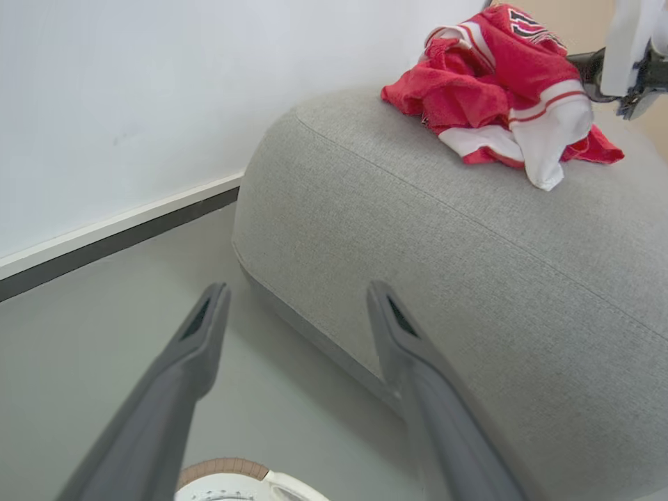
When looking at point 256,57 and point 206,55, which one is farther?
point 256,57

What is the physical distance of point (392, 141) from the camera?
374 millimetres

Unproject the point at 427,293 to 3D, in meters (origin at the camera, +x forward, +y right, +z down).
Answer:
(0.344, 0.090, 0.042)

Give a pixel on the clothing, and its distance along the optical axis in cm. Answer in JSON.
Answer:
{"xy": [499, 90], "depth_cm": 33.8}

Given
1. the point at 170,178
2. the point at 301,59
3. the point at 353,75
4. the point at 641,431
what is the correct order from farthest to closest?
1. the point at 353,75
2. the point at 301,59
3. the point at 170,178
4. the point at 641,431

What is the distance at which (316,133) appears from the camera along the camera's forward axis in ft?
1.26

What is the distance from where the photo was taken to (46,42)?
0.33m

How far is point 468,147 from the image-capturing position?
355mm

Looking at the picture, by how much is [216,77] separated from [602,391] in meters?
0.64

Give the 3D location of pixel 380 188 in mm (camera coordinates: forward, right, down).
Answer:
(353, 46, -62)

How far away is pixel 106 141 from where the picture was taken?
448 mm

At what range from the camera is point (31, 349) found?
39.4 cm

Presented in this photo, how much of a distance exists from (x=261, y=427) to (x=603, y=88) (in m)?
0.51

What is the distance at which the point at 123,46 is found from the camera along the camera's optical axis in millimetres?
402

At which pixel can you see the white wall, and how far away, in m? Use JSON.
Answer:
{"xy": [19, 104], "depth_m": 0.336}

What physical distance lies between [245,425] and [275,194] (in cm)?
30.2

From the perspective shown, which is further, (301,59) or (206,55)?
(301,59)

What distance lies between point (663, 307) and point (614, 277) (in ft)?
0.14

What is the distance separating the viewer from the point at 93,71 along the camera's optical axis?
386 millimetres
